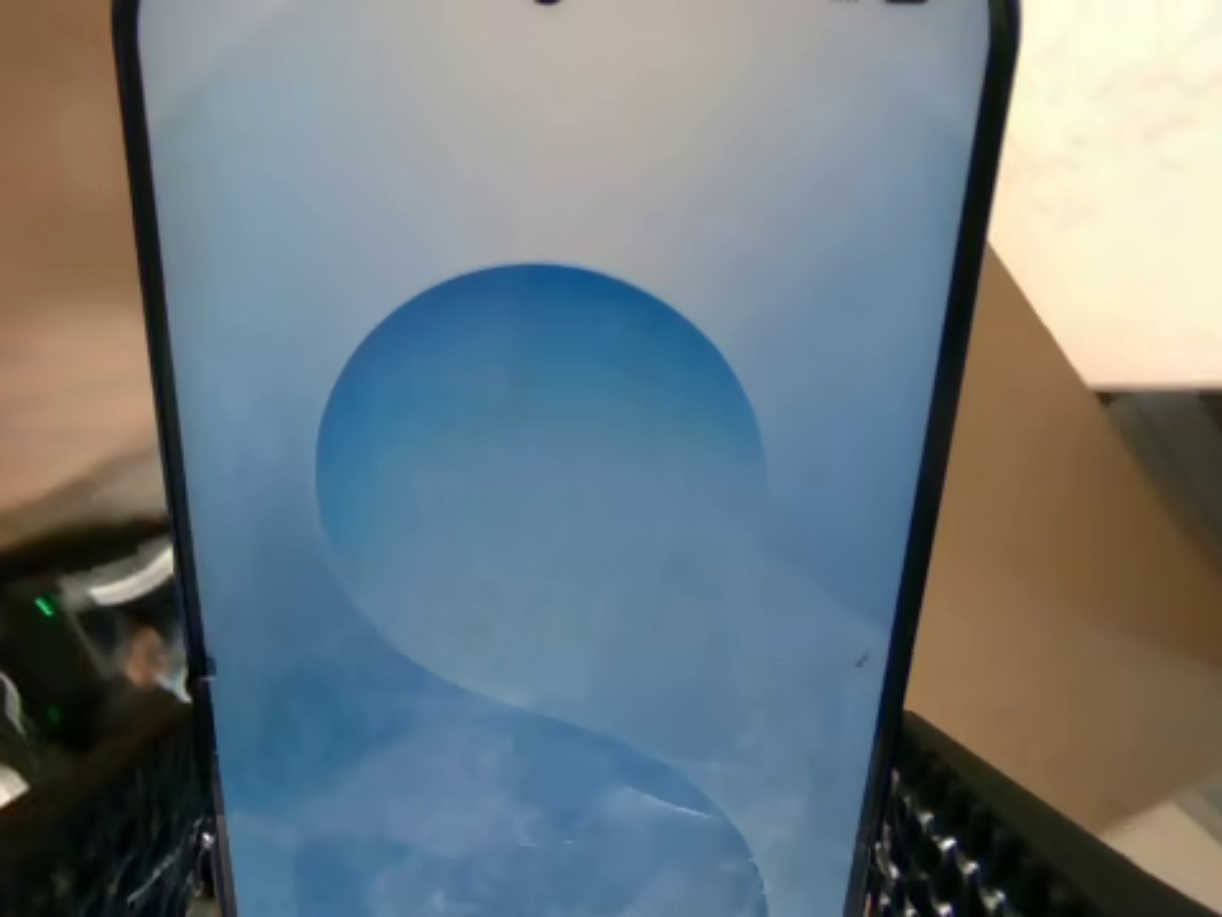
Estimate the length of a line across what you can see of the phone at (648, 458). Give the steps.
True size ~ 7.6 cm
Edges: (166, 458), (943, 458)
Size in the image = 943 - 166 = 777 px
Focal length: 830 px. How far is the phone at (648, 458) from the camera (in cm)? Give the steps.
Distance = focal length * true size / size in the image = 830 * 7.6 / 777 = 8.1 cm
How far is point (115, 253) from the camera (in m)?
0.266
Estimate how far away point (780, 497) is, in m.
0.079
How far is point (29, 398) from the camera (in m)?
0.325
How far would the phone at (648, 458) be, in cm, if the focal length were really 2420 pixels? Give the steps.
Distance = focal length * true size / size in the image = 2420 * 7.6 / 777 = 23.7 cm
